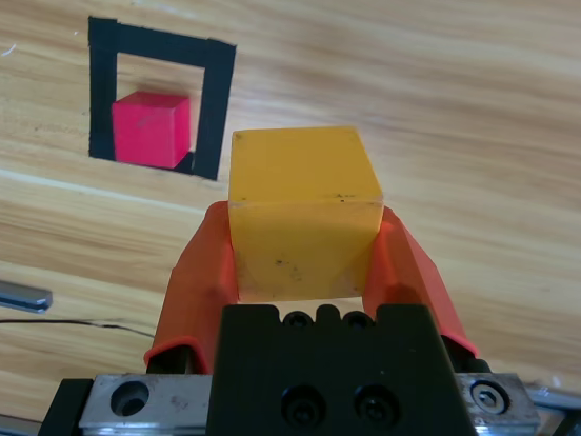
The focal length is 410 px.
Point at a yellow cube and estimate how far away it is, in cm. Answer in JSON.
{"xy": [305, 191], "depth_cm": 11.3}
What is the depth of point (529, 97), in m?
0.278
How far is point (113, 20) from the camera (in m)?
0.277
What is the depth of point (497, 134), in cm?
29.0
